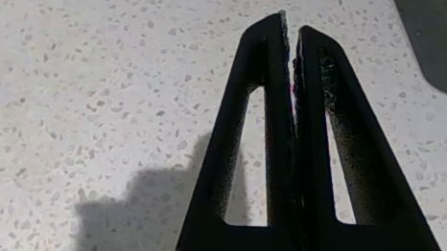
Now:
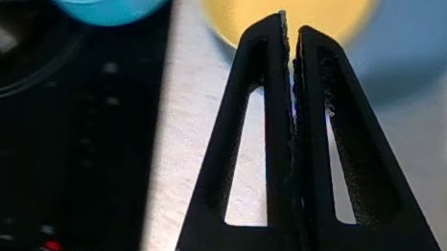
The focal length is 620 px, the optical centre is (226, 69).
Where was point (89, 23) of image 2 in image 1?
out of view
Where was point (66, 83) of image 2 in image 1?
out of view
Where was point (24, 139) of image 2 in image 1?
out of view
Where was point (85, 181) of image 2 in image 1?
out of view
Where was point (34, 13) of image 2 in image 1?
out of view
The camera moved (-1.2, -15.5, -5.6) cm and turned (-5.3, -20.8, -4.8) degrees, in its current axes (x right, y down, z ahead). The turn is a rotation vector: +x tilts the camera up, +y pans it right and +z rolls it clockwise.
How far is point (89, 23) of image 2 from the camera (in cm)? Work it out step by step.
Same point in image 1: out of view, so can't triangulate
Estimated depth ≈ 46.4 cm
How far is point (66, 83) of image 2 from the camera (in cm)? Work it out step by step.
Same point in image 1: out of view, so can't triangulate
Estimated depth ≈ 46.7 cm
